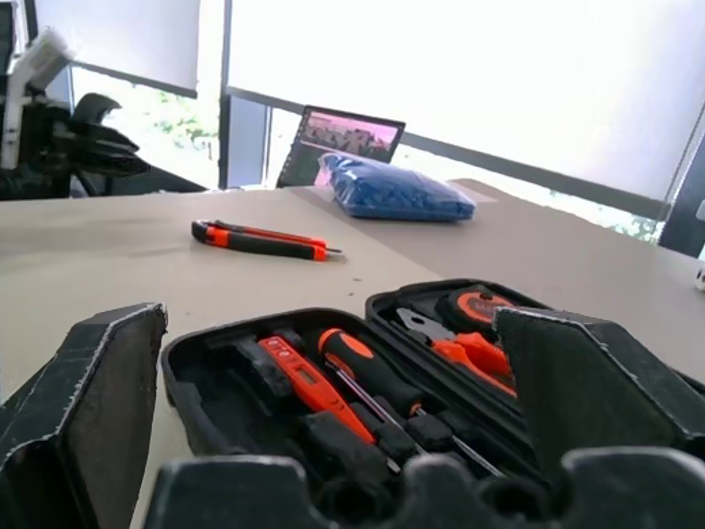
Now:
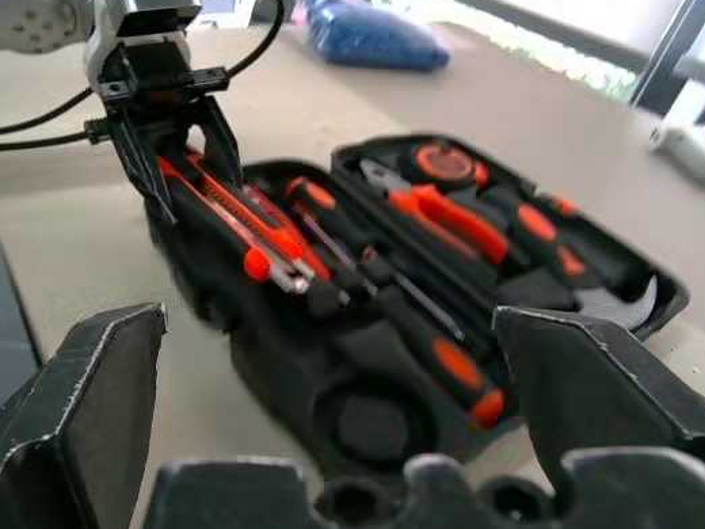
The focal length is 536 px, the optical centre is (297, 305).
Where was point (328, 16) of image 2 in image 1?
[352, 177]
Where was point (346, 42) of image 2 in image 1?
[371, 199]
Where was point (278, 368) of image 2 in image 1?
out of view
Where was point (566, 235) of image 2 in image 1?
hidden
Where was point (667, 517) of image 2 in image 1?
on the gripper
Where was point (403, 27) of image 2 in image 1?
[426, 183]
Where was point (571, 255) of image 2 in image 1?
hidden
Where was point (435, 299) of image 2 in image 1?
[503, 465]
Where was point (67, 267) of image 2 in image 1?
hidden
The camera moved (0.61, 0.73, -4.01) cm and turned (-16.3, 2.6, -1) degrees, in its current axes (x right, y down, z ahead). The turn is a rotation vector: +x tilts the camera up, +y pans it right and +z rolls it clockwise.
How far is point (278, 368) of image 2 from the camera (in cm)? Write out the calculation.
Match in image 1: out of view, so can't triangulate
Depth by eye ≈ 25.4 cm
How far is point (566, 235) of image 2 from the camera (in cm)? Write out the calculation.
Match in image 1: hidden, so can't triangulate
Depth by eye ≈ 38.0 cm
